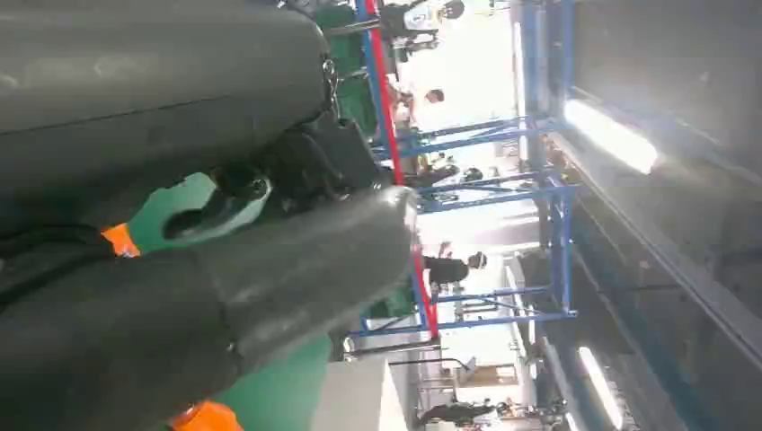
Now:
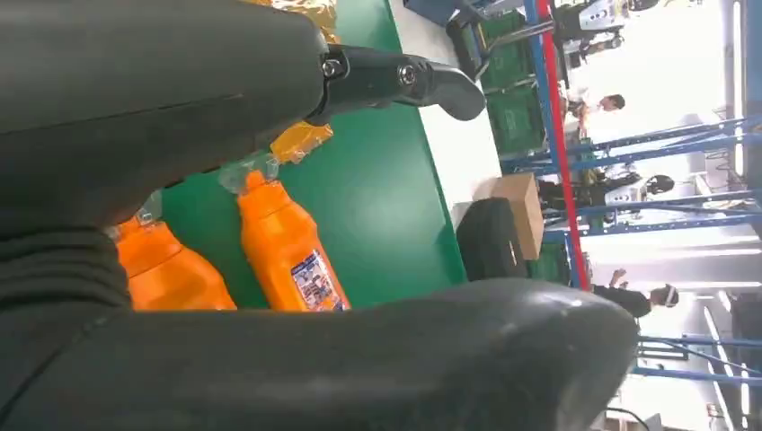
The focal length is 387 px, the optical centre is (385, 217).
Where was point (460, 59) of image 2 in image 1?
hidden
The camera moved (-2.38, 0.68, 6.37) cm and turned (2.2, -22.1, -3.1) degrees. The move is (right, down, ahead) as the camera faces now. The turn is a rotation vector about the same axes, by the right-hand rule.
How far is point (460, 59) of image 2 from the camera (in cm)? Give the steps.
Same point in image 1: hidden, so can't triangulate
Depth ≈ 107.8 cm
